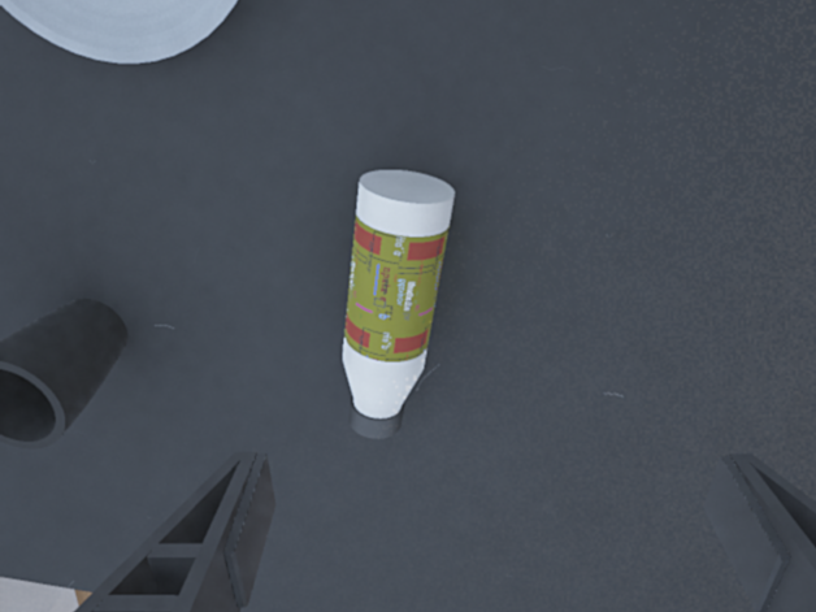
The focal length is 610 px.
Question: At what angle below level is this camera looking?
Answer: 60°

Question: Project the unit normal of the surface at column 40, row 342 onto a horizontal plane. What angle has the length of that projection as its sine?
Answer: 86°

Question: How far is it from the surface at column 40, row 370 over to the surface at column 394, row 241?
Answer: 18.0 cm

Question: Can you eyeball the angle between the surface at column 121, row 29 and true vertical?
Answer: 64°

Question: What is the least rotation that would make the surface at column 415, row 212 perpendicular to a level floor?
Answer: 73°

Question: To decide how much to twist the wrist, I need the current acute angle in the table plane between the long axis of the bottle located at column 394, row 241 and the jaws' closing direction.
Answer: 81°

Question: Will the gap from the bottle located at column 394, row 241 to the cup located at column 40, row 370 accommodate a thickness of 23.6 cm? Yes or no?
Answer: no

